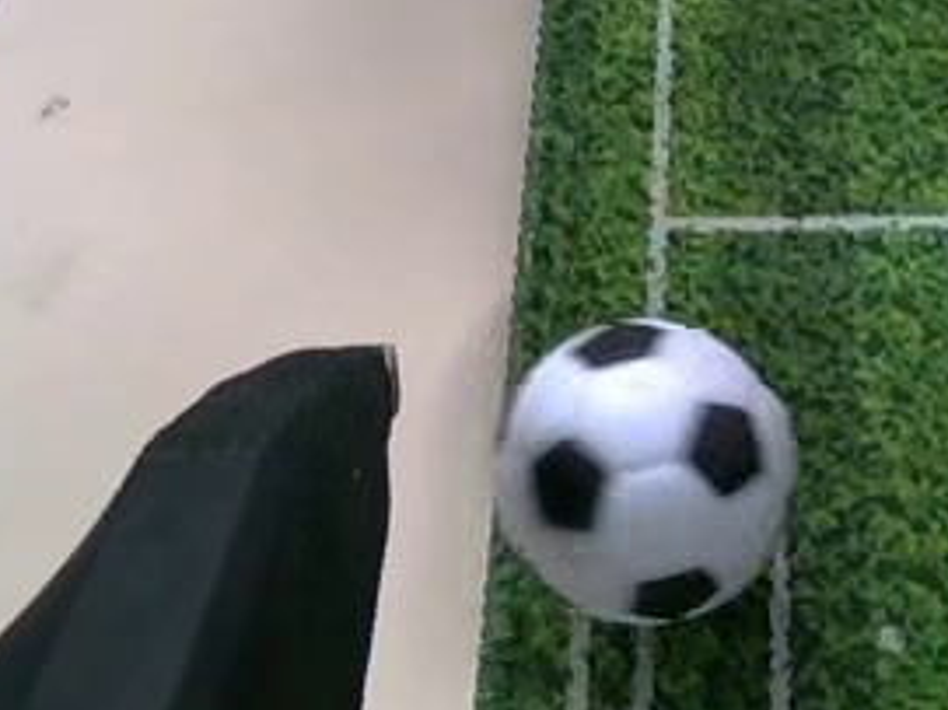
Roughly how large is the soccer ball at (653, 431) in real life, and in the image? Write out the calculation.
Real span ≈ 2.3 cm
Edge pixels: (608, 615), (680, 327)
Apparent span = √((680 - 608)² + (615 - 327)²) = 297 px
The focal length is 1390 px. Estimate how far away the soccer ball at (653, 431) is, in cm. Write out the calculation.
Depth = focal length × real span / apparent span = 1390 × 2.3 / 297 = 10.8 cm
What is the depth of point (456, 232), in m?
0.139
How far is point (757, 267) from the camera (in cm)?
13.3
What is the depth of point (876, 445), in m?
0.123
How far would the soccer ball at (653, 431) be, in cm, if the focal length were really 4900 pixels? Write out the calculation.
Depth = focal length × real span / apparent span = 4900 × 2.3 / 297 = 37.9 cm
